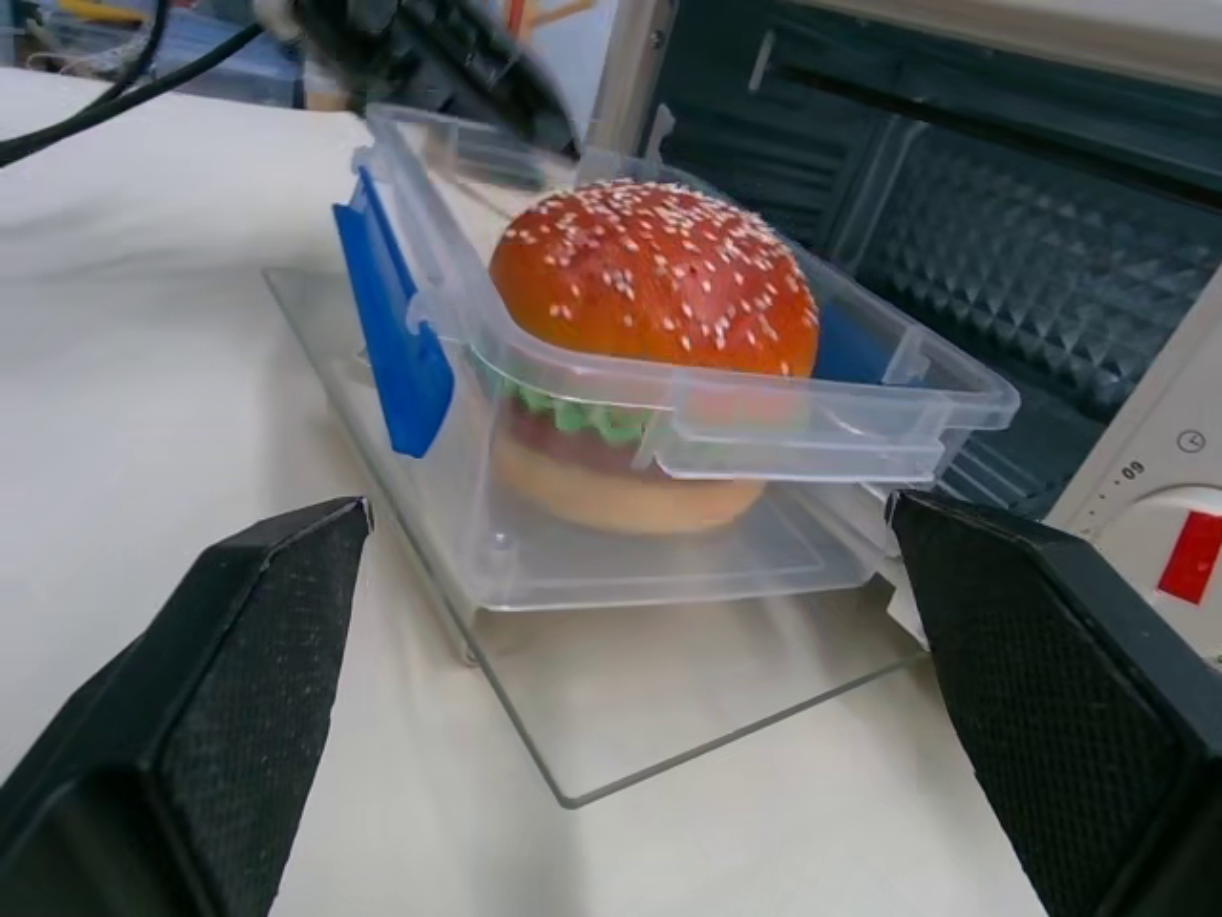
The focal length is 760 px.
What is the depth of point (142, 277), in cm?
33.2
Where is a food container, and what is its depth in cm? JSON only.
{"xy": [909, 430], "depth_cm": 18.1}
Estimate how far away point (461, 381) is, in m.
0.17
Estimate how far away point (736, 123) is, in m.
0.39
